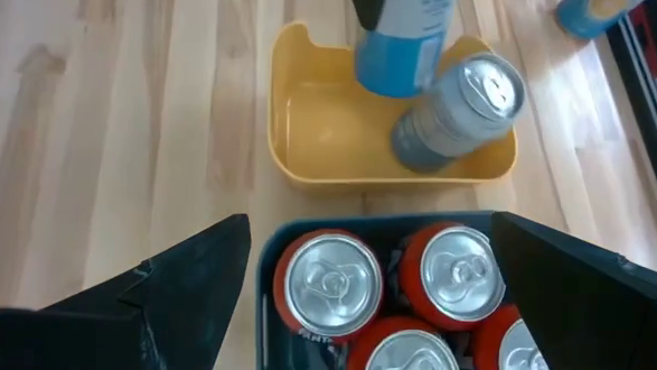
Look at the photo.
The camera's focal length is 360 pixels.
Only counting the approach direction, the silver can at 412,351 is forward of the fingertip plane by 5 centimetres.
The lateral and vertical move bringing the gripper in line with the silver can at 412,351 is 3 centimetres right and 10 centimetres down.
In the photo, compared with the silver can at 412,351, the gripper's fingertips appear higher.
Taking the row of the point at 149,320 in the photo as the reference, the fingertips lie above it.
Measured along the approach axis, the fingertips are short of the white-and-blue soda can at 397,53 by 16 centimetres.
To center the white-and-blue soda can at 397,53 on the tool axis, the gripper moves 2 centimetres right and 4 centimetres up.
